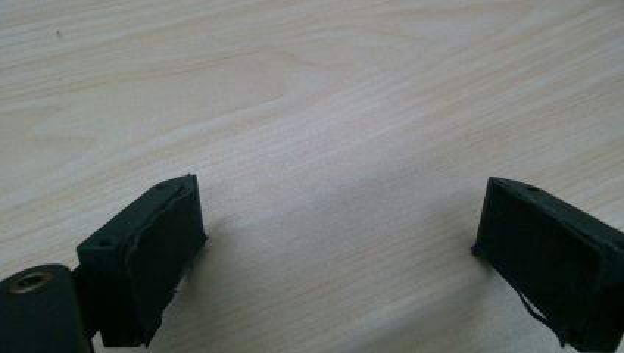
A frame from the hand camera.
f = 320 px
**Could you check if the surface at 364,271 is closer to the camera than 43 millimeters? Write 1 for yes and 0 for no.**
0

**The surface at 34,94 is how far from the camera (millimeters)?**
128

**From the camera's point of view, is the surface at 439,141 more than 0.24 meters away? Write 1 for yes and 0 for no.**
0

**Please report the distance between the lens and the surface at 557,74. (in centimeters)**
13.2

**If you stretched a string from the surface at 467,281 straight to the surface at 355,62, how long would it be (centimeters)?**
9.4

